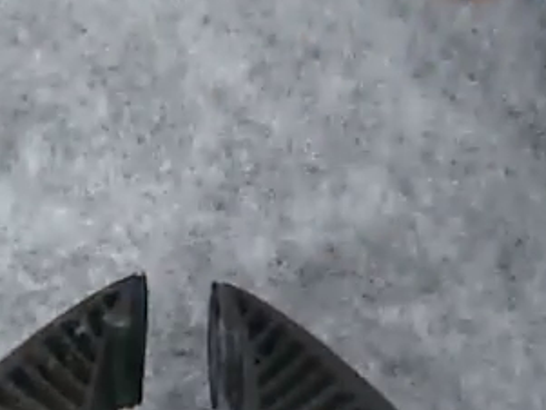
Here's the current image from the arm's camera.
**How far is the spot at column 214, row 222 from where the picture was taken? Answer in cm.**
About 14.5 cm from the camera.

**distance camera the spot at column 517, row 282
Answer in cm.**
About 15.3 cm.

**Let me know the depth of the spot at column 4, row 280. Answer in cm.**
It's about 13.8 cm away.

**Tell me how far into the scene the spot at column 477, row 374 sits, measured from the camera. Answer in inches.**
That's 5.9 in.

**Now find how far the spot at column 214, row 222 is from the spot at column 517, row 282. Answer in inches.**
Straight line: 2.2 in.

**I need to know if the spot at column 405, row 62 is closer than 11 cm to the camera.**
No

